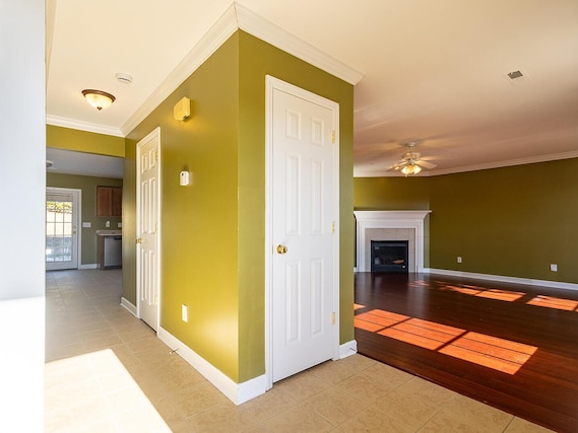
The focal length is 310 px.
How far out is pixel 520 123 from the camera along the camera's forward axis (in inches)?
157

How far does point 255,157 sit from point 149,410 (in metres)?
1.73

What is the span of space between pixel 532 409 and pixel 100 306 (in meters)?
4.76

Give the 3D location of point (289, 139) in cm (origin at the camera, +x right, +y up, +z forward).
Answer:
(0, 56, 229)

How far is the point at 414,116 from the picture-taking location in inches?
150

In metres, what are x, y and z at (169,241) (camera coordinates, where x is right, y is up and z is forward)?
(-1.15, -0.25, 3.07)

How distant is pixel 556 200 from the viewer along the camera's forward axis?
18.6 ft

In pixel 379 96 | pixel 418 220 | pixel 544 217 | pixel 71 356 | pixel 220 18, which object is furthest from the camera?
pixel 418 220

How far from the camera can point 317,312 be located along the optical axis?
245cm

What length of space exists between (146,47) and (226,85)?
0.77 metres

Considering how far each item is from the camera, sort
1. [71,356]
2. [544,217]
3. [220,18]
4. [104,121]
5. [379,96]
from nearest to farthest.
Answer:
[220,18], [71,356], [379,96], [104,121], [544,217]

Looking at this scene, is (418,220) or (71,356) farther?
(418,220)

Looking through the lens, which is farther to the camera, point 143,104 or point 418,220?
point 418,220

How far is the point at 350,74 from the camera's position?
269 centimetres

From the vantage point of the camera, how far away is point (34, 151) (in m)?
1.10

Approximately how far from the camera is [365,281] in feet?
21.0

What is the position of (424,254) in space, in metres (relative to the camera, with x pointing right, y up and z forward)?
(3.31, -0.92, 7.60)

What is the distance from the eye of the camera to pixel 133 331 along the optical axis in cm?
338

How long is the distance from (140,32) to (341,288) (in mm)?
2445

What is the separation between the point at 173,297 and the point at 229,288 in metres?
1.12

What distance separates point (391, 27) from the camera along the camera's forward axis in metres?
2.12

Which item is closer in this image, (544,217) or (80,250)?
(544,217)

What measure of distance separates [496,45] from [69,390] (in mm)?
3939
